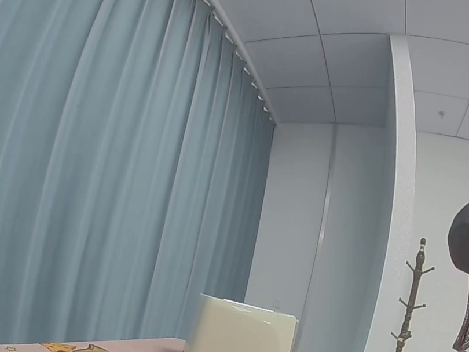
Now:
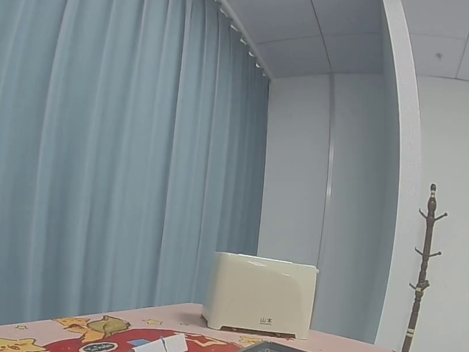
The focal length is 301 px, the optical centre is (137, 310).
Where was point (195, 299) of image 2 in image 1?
[179, 334]
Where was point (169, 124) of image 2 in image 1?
[173, 159]
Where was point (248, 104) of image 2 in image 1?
[251, 146]
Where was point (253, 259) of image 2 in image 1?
[236, 305]
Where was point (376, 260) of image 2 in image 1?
[361, 308]
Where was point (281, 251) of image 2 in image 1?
[269, 291]
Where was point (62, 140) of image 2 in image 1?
[68, 166]
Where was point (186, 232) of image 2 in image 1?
[178, 265]
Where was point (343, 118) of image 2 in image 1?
[342, 167]
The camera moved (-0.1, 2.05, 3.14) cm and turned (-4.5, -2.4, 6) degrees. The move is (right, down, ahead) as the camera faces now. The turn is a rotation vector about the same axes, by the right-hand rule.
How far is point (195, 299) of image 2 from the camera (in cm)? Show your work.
Same point in image 1: (179, 334)
Lens distortion: small
Corrected for the turn = (179, 334) rotated by (4.5, 2.4, -6) degrees = (193, 305)
Parallax in y = 305 - 299 = 6 px, too small to triangulate
Depth by eye ≈ 194.4 cm
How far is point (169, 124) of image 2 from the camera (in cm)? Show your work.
Same point in image 1: (173, 159)
Lens distortion: too large to triangulate
Depth by eye ≈ 144.8 cm
